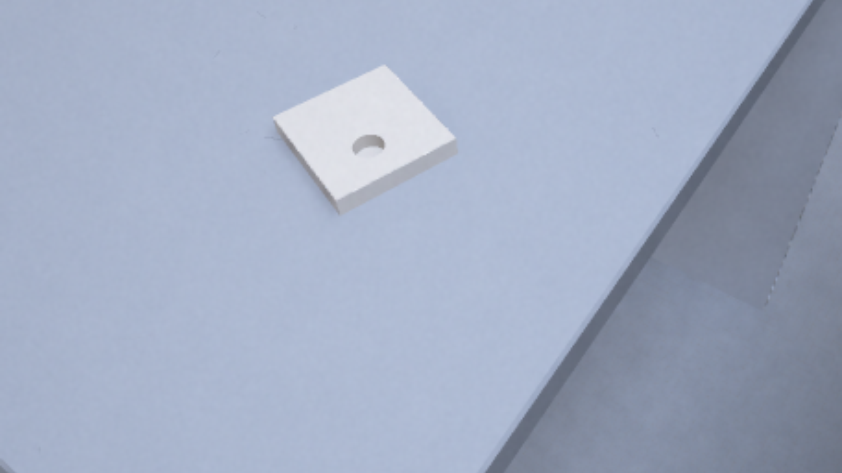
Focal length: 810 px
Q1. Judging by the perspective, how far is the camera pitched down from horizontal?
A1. Approximately 52°

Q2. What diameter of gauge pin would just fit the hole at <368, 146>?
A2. Approximately 1.7 centimetres

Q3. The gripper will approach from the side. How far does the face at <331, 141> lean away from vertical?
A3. Approximately 90°

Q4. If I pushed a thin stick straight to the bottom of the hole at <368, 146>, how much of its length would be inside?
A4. Approximately 0.9 centimetres

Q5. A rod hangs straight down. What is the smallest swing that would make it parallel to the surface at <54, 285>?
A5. Approximately 90°

